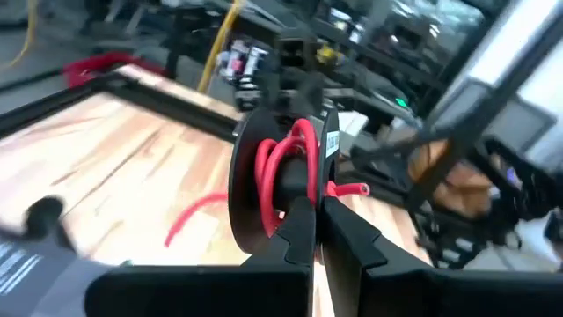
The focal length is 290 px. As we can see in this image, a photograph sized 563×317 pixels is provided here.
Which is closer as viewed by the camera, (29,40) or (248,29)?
(248,29)

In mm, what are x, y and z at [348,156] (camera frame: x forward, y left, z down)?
(632, -143, -12)

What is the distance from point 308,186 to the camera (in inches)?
4.23

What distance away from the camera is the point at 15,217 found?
0.311 metres

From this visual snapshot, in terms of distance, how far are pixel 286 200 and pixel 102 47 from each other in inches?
131.49

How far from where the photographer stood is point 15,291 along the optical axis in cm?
24.2

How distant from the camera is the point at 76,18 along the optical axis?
284.3cm

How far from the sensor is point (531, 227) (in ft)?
2.346

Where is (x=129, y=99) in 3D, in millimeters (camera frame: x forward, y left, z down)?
(587, 321, -130)

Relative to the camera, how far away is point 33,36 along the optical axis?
95.74 inches

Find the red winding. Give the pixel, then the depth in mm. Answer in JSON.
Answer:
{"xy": [266, 187], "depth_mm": 115}

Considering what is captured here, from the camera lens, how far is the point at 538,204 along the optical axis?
656 mm

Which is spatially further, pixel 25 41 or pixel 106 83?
pixel 25 41

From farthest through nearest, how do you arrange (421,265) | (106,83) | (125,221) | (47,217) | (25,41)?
(25,41)
(106,83)
(125,221)
(47,217)
(421,265)

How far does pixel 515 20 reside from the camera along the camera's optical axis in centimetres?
268.5

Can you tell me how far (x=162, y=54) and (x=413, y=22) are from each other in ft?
8.617

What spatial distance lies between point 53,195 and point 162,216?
0.406ft

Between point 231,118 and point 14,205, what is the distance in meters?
0.422
